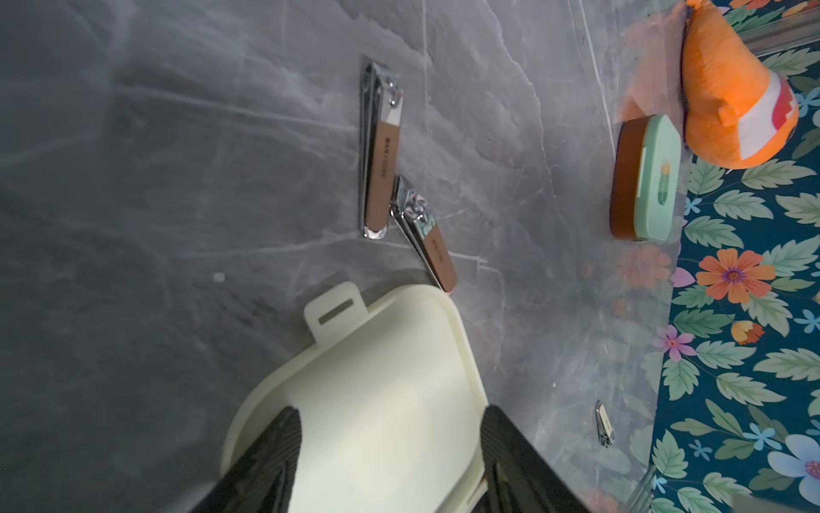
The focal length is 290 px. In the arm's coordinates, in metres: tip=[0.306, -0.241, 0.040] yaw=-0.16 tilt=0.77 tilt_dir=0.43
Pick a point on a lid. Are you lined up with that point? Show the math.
Lid: at (376, 377)
Where the gripper would land, going straight down: (356, 389)
Gap right in the picture ~ 0.010 m
Gap up in the picture ~ 0.003 m
Picture right, in the arm's axes = (cos(yaw), sin(yaw)) = (cos(-0.16), sin(-0.16)) = (0.987, -0.159)
Picture up, in the arm's axes = (-sin(yaw), cos(yaw)) = (0.159, 0.987)
Move = gap right * picture right + gap up * picture up = 0.010 * (0.987, -0.159) + 0.003 * (0.159, 0.987) = (0.010, 0.001) m
New position = tip + move = (0.306, -0.241) + (0.010, 0.001) = (0.316, -0.240) m
Distance to move = sqrt(0.010**2 + 0.001**2) = 0.010 m
Lined up (within 0.02 m)? 0.010 < 0.02, so yes
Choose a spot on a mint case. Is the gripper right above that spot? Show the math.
Mint case: at (652, 178)
Where the gripper would land, going straight down: (356, 389)
Gap right in the picture ~ 0.293 m
Gap up in the picture ~ 0.107 m
Picture right, in the arm's axes = (cos(yaw), sin(yaw)) = (cos(-0.16), sin(-0.16)) = (0.987, -0.159)
Picture up, in the arm's axes = (-sin(yaw), cos(yaw)) = (0.159, 0.987)
Move = gap right * picture right + gap up * picture up = 0.293 * (0.987, -0.159) + 0.107 * (0.159, 0.987) = (0.306, 0.059) m
New position = tip + move = (0.306, -0.241) + (0.306, 0.059) = (0.612, -0.182) m
Distance to move = sqrt(0.306**2 + 0.059**2) = 0.312 m
Lined up (within 0.02 m)? 0.312 >= 0.02, so no
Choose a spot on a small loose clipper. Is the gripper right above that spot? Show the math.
Small loose clipper: at (605, 424)
Where the gripper would land, going straight down: (356, 389)
Gap right in the picture ~ 0.315 m
Gap up in the picture ~ -0.139 m
Picture right, in the arm's axes = (cos(yaw), sin(yaw)) = (cos(-0.16), sin(-0.16)) = (0.987, -0.159)
Picture up, in the arm's axes = (-sin(yaw), cos(yaw)) = (0.159, 0.987)
Move = gap right * picture right + gap up * picture up = 0.315 * (0.987, -0.159) + (-0.139) * (0.159, 0.987) = (0.289, -0.187) m
New position = tip + move = (0.306, -0.241) + (0.289, -0.187) = (0.595, -0.428) m
Distance to move = sqrt(0.289**2 + (-0.187)**2) = 0.344 m
Lined up (within 0.02 m)? 0.344 >= 0.02, so no
